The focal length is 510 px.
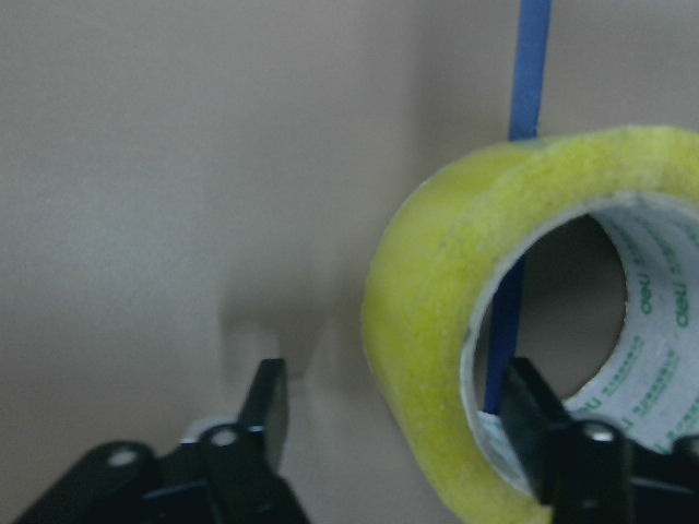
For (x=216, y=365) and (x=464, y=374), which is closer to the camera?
(x=464, y=374)

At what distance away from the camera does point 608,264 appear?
0.537 ft

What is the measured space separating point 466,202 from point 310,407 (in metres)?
0.082

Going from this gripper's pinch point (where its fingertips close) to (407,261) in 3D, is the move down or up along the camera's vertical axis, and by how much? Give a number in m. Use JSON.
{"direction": "up", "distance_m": 0.038}

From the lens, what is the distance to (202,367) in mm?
149

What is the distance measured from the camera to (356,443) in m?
0.160

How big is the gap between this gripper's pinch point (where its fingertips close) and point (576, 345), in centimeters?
6.1

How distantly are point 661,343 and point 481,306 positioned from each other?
0.267 feet

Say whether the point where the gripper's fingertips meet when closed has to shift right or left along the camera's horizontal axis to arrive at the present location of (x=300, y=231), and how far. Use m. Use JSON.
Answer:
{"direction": "left", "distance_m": 0.028}

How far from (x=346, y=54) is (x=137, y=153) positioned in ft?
0.206

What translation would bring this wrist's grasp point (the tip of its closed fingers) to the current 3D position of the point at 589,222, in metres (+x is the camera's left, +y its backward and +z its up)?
(-0.061, -0.001, 0.051)

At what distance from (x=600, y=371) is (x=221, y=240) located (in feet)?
0.425

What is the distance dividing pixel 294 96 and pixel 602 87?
0.302 ft

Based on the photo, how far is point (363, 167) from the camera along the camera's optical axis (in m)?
0.146

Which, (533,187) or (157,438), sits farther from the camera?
(157,438)

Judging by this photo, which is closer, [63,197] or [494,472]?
[494,472]

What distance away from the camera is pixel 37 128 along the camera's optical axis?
0.132 meters

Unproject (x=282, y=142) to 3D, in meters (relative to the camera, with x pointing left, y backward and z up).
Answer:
(0.021, -0.142, 0.033)

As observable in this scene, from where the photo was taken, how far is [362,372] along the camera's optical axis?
156 mm

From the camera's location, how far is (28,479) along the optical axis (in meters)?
0.147

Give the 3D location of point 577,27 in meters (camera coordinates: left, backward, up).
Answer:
(-0.064, -0.149, 0.068)

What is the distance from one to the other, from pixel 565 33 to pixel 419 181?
0.061 m

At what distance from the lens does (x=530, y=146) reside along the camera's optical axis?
0.123 meters

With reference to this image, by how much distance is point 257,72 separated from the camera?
0.452ft

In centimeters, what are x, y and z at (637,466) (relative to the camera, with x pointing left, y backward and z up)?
(-5.6, -10.3, -4.2)
